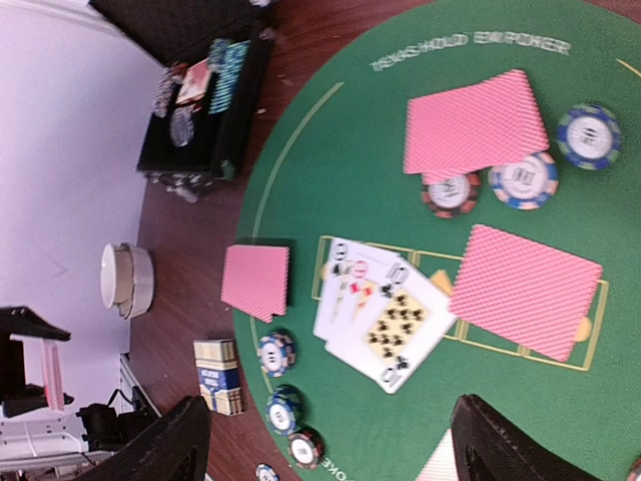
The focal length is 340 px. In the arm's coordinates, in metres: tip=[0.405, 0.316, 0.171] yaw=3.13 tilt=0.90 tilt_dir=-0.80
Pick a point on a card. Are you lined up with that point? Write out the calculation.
Card: at (406, 318)
Where the gripper would land, going straight down: (479, 348)
Offset right in the image ≈ -0.054 m
Offset up in the image ≈ 0.021 m
Image right, in the arm's axes = (cos(yaw), sin(yaw)) = (cos(3.13), sin(3.13)) = (-1.000, 0.012)
Image up, in the arm's axes = (-sin(yaw), cos(yaw)) = (-0.012, -1.000)
Move = offset right × image right + offset up × image up = -0.054 × (-1.000, 0.012) + 0.021 × (-0.012, -1.000) = (0.054, -0.022) m
Target = tip + move = (0.405, 0.316) + (0.054, -0.022) = (0.459, 0.294) m
Length of the move = √(0.054² + (-0.022)²) = 0.058 m
Lined up (within 0.02 m)? 0.058 ≥ 0.02, so no
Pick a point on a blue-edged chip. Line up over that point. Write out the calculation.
Blue-edged chip: at (588, 132)
Where the gripper would land, going straight down: (479, 348)
Offset right in the image ≈ 0.090 m
Offset up in the image ≈ 0.124 m
Image right, in the arm's axes = (cos(yaw), sin(yaw)) = (cos(3.13), sin(3.13)) = (-1.000, 0.012)
Image up, in the arm's axes = (-sin(yaw), cos(yaw)) = (-0.012, -1.000)
Move = offset right × image right + offset up × image up = 0.090 × (-1.000, 0.012) + 0.124 × (-0.012, -1.000) = (-0.091, -0.123) m
Target = tip + move = (0.405, 0.316) + (-0.091, -0.123) = (0.314, 0.193) m
Length of the move = √((-0.091)² + (-0.123)²) = 0.153 m
Lined up to begin with (within 0.02 m)? 0.153 ≥ 0.02, so no
